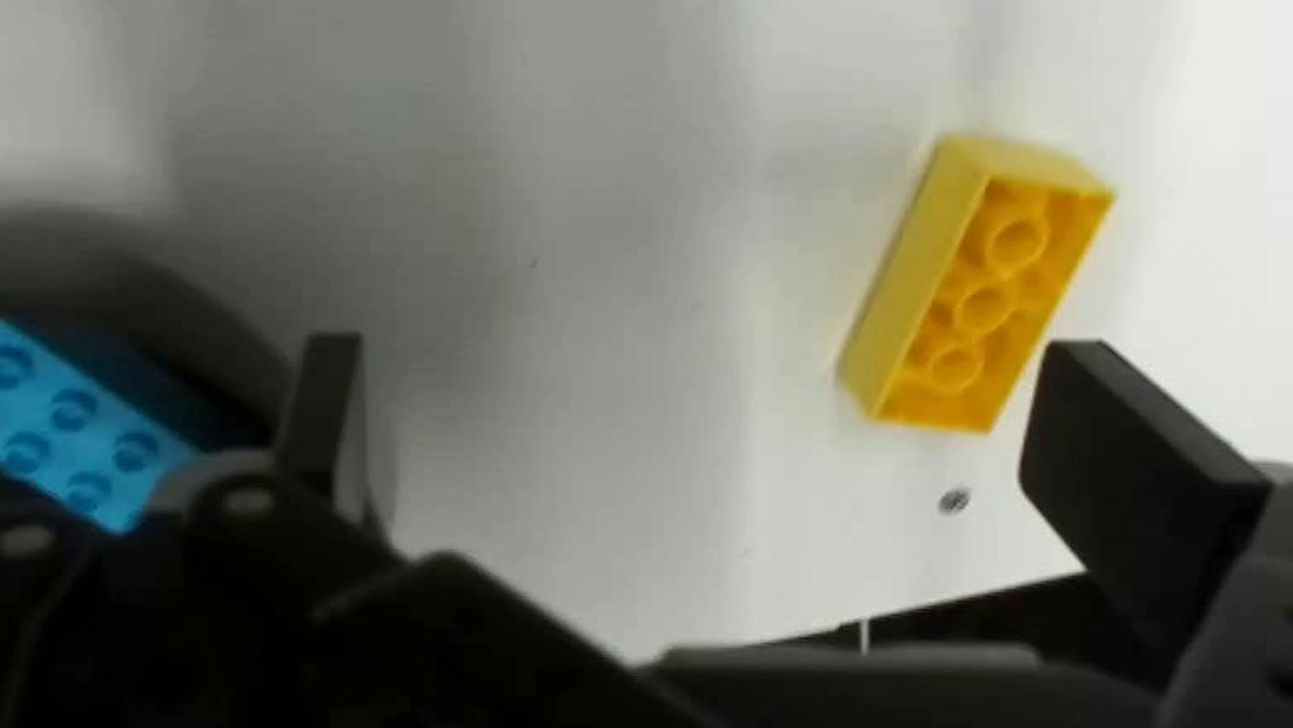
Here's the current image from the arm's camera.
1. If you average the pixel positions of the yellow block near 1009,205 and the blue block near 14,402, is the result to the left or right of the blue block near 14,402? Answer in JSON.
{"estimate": "right"}
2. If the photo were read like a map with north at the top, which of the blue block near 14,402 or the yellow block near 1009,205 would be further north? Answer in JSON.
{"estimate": "the yellow block"}
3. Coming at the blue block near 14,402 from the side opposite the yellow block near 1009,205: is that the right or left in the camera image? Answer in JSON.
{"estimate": "left"}
